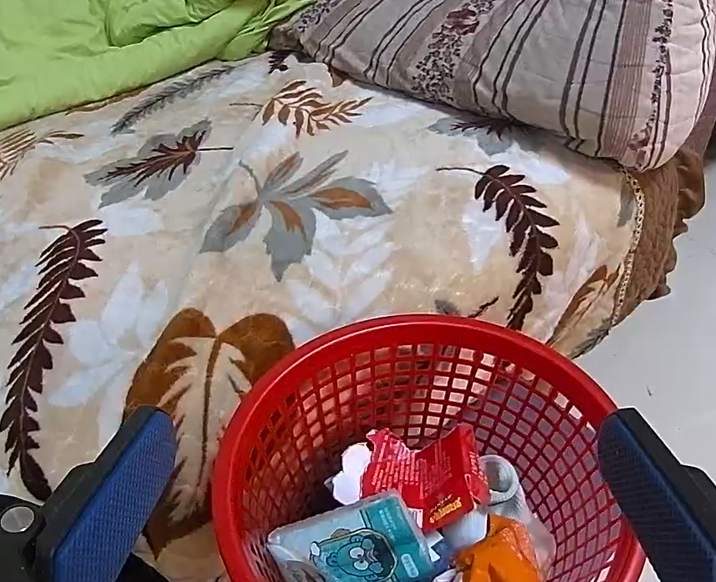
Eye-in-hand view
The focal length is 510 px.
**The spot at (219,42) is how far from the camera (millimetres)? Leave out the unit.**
678

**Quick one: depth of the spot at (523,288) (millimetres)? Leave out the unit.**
383

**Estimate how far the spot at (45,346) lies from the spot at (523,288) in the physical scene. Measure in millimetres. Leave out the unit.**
343

